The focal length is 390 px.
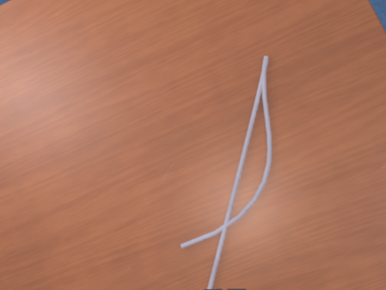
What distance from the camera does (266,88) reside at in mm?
404

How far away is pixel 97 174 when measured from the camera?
1.388 feet

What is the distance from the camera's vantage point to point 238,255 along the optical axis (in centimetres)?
38.8

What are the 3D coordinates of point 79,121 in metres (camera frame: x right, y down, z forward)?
(-0.126, -0.027, 0.435)

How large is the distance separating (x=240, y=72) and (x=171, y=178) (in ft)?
0.43

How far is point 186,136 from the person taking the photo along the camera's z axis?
1.356ft

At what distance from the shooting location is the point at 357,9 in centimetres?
40.4

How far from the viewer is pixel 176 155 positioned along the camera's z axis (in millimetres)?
412

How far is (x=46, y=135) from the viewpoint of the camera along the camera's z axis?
0.44 m

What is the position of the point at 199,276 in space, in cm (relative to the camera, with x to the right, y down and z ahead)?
(0.7, 13.1, 39.1)

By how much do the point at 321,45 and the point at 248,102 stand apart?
0.308 ft

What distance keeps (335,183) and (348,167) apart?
0.79 inches

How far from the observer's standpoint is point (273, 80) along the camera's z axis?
40.7 centimetres

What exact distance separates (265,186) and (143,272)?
0.500 ft

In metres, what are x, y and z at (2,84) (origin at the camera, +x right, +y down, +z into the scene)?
(-0.222, -0.071, 0.457)

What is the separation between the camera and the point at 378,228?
37.2cm

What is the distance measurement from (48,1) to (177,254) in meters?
0.33

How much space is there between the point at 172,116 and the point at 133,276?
0.559 feet
